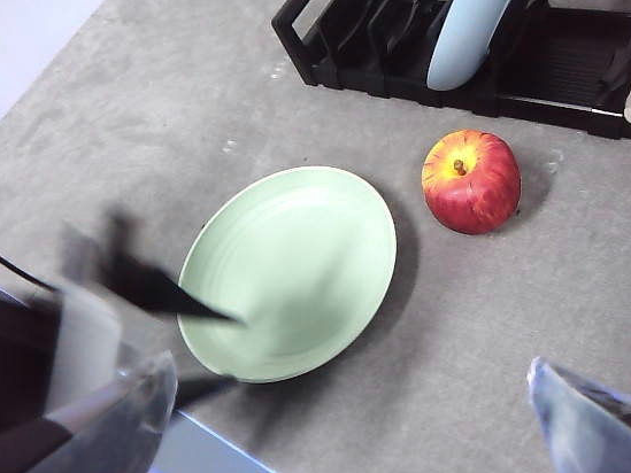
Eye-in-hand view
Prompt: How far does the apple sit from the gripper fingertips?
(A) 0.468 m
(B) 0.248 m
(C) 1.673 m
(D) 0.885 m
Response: B

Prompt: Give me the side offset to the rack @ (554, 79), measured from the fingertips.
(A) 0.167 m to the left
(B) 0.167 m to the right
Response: B

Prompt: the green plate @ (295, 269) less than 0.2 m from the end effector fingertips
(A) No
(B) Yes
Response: A

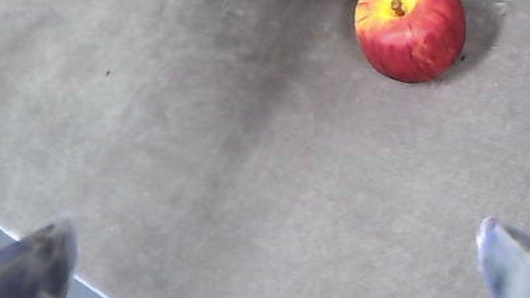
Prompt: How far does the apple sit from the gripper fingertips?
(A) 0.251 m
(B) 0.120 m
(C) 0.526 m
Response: A

